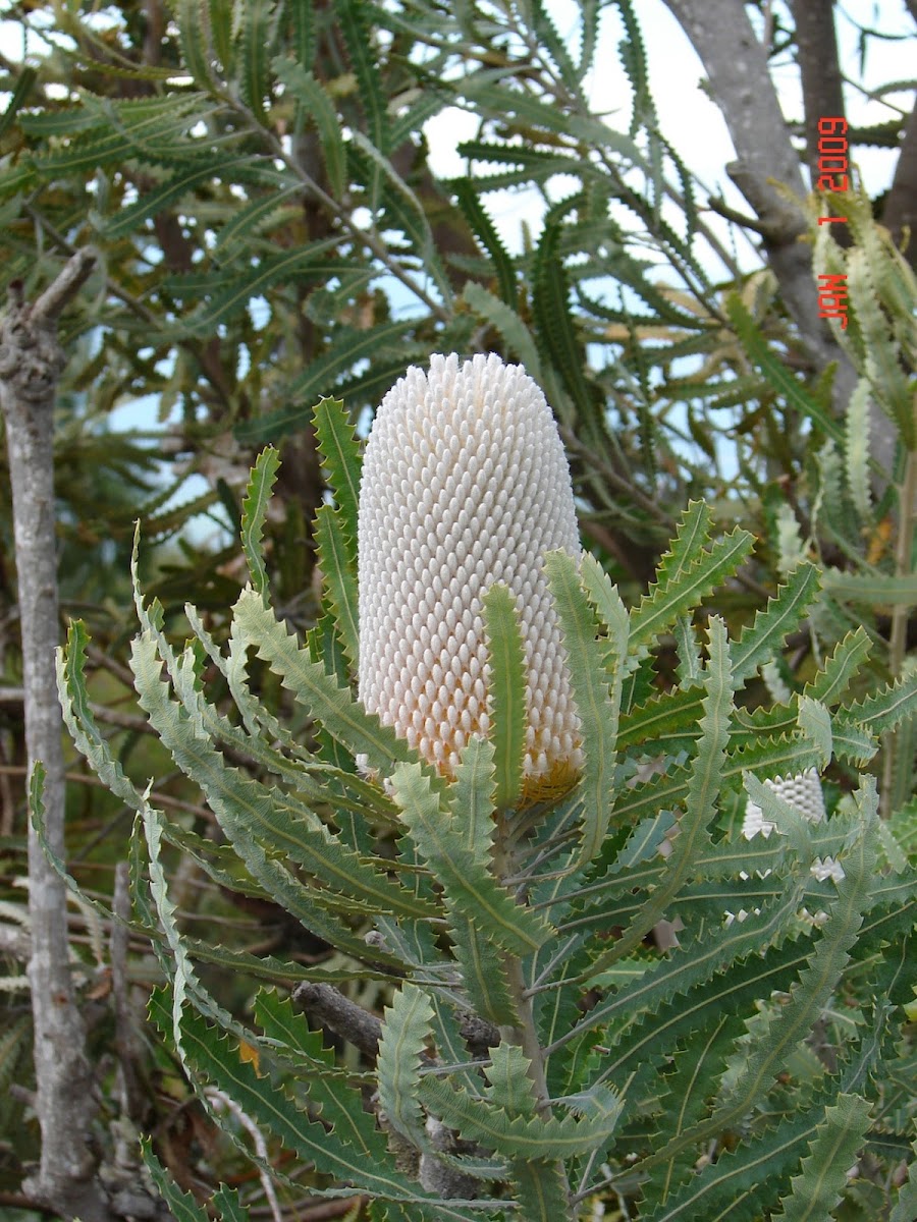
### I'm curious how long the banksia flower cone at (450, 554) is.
12.7 centimeters

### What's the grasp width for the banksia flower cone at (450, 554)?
6.2 centimeters

